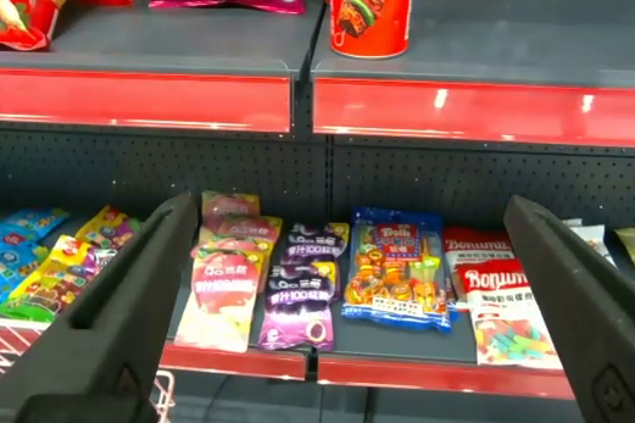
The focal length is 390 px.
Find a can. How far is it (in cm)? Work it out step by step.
Position in the image: (368, 22)
Opposite edges: (330, 29), (407, 29)
Span in pixels = 407 - 330 = 77 px
Physical span: about 6.0 cm
Depth = focal length * physical span / span in pixels = 390 * 6.0 / 77 = 30.4 cm
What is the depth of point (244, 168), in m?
0.719
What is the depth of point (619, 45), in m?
0.320
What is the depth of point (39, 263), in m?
0.702
